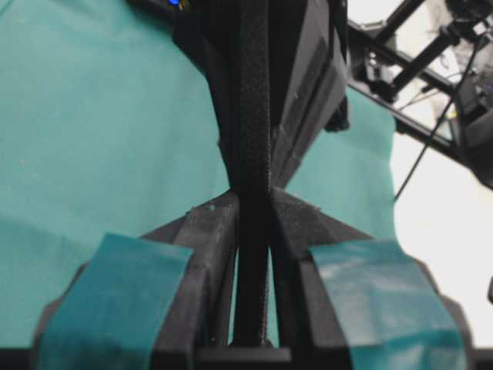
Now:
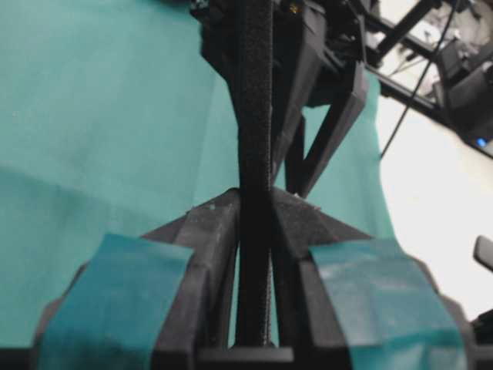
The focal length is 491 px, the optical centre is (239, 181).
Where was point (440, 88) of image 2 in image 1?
[456, 124]
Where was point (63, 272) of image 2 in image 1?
hidden
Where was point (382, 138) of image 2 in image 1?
[397, 180]
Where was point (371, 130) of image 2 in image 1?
[386, 171]
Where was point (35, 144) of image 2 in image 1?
[42, 191]
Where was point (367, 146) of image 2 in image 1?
[381, 189]
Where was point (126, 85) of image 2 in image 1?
[138, 126]
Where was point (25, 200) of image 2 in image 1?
[30, 250]
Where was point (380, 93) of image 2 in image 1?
[396, 130]
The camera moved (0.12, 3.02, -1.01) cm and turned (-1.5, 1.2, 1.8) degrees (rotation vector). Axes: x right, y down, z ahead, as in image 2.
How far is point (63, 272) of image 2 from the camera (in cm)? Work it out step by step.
In image 1: hidden, so can't triangulate
Depth ≈ 33.2 cm
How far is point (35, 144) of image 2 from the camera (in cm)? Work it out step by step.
In image 1: (42, 191)
Lens distortion: small
Without the rotation = (42, 191) rotated by (1.5, -1.2, -1.8) degrees = (30, 185)
Parallax in y = 185 - 144 = 41 px
Pixels from centre = 185 - 181 = 4 px
Depth = (focal length · move down - pixels from centre · move ahead) / parallax = (491 · 3.02 - 4 · (-1.01)) / 41 = (1482.82 - (-4.04)) / 41 = 1486.86 / 41 = 36.3 cm
